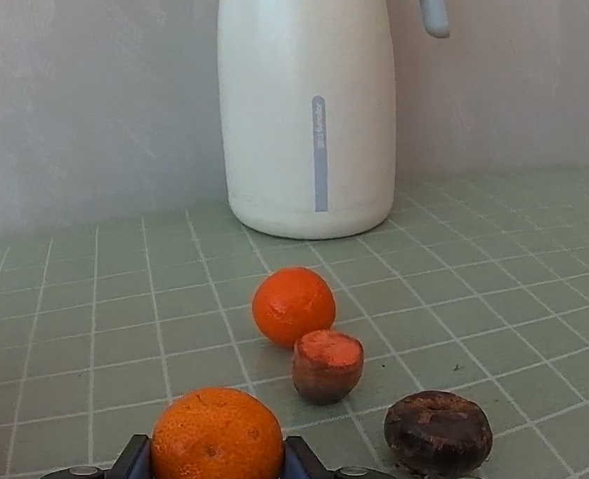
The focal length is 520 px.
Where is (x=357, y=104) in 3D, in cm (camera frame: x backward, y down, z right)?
(-33.9, -9.0, 4.3)

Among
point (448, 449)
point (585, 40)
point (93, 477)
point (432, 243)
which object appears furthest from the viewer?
point (585, 40)

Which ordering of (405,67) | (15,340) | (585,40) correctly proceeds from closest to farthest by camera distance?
(15,340) → (405,67) → (585,40)

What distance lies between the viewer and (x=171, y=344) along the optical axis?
0.850ft

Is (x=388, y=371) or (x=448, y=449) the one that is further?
(x=388, y=371)

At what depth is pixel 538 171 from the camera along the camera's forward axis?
20.55 inches

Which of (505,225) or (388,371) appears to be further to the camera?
(505,225)

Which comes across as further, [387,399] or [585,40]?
[585,40]

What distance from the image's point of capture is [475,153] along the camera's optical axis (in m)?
0.517

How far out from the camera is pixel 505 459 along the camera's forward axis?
0.600 feet

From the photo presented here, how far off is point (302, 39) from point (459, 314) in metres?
0.190

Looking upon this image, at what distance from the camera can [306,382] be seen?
8.17 inches

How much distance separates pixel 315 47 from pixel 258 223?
0.424 ft

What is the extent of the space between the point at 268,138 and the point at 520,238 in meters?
0.198

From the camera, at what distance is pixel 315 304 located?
0.785ft

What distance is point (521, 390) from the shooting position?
0.220 meters

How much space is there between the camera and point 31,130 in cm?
39.7

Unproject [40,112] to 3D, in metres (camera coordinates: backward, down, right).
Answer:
(-0.395, -0.113, -0.207)

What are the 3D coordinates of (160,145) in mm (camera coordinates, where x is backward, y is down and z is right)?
(-436, -83, -112)

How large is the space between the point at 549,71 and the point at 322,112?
1.121 feet

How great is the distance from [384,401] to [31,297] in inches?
8.92

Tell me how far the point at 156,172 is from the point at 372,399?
299 millimetres

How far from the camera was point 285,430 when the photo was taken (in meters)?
0.202
